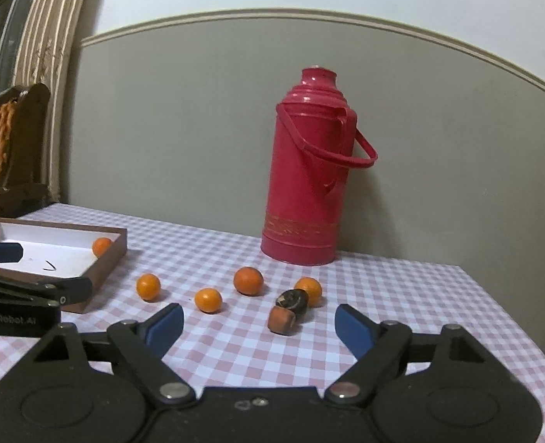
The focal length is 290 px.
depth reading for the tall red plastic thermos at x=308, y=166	0.48 m
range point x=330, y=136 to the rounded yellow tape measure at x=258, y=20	can't see any rounded yellow tape measure
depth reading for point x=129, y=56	0.66 m
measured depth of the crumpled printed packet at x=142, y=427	not in view
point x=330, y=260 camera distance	0.55 m
